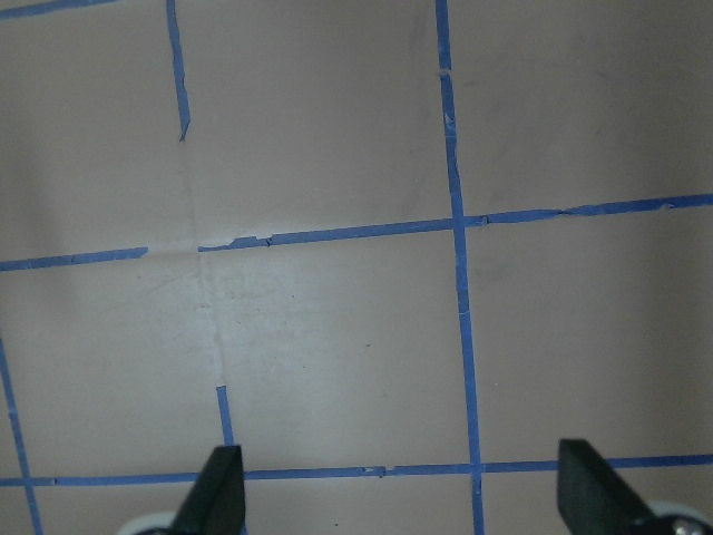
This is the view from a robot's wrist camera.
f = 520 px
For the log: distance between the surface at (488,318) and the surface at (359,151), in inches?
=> 7.7
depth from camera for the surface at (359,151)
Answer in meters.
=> 0.477
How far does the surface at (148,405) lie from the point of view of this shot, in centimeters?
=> 54.0
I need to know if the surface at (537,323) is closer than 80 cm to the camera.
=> Yes
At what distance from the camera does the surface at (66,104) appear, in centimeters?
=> 50.3
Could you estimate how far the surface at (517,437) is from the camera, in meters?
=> 0.498
